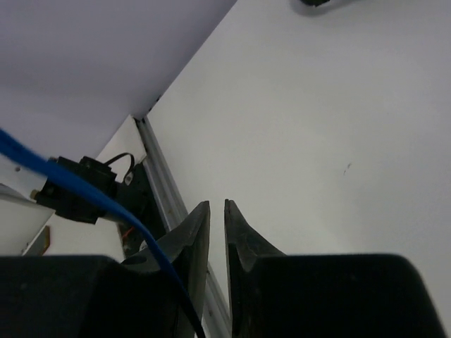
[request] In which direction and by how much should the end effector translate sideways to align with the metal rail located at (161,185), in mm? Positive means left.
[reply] 104
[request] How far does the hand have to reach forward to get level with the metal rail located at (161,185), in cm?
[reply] 20.2
